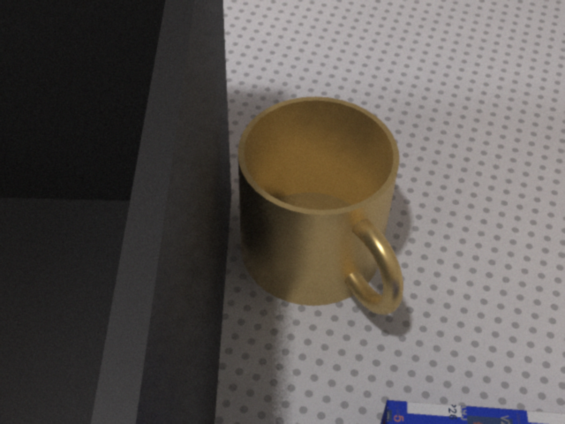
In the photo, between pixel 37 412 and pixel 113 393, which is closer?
pixel 113 393

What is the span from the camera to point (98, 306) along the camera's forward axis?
0.438m

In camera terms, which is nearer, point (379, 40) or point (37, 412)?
point (37, 412)

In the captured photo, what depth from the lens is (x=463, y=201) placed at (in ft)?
1.625

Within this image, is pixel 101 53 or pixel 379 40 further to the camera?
pixel 379 40

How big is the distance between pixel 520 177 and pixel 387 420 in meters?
0.212

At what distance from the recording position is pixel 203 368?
32.7 cm

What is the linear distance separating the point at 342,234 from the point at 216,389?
10.2 centimetres

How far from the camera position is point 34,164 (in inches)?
18.18

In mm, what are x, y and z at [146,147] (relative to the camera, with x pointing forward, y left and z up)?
(217, 37, 17)

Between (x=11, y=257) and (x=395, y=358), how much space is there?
0.734 ft

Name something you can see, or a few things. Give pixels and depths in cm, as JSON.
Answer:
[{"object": "mug", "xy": [319, 175], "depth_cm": 47.9}]

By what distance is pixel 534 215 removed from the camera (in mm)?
490

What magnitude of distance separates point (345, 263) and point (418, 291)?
0.189 feet

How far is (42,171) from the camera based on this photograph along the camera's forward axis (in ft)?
1.531

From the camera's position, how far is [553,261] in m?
0.468

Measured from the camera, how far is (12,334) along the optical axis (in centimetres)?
42.6

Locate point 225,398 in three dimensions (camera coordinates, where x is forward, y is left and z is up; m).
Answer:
(0.409, 0.029, -0.095)
